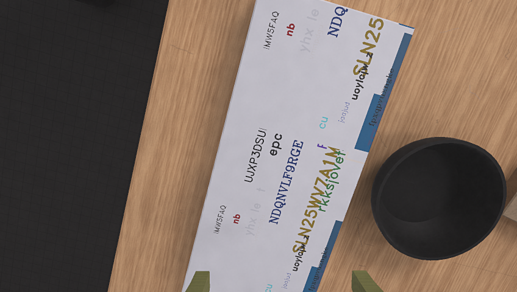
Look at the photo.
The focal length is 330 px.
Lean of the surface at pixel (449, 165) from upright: 90°
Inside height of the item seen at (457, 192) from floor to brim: 1.1 inches
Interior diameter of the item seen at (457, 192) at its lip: 3.0 inches
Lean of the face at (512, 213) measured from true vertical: 90°
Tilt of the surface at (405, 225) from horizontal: 45°
